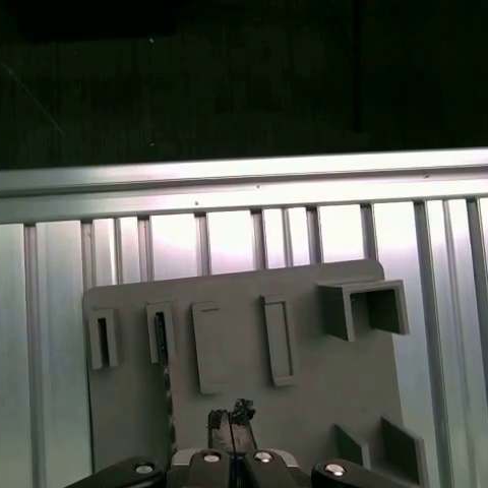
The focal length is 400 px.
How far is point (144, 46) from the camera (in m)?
1.091
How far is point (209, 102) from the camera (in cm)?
108.2
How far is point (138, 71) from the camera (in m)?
1.085
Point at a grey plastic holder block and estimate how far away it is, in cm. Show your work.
Pixel: (249, 332)
Endpoints: (90, 394), (395, 372)
Size in the image = sqrt((395 - 90)^2 + (394 - 372)^2) = 306 px
Physical size ≈ 20.7 cm
Depth = focal length * physical size / size in the image = 400 * 20.7 / 306 = 27.1 cm
